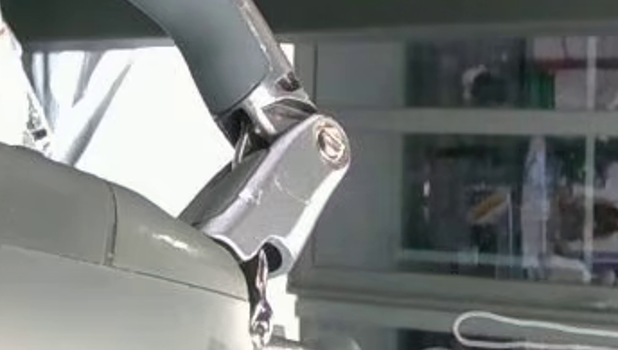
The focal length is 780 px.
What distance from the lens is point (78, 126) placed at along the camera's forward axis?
442 mm

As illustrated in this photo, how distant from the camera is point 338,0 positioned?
0.33m

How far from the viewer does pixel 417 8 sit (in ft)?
1.03

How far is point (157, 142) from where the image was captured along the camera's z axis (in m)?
0.50

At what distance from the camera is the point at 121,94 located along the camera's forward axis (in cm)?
44.2

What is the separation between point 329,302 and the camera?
2.31 meters

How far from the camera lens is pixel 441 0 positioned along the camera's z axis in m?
0.31
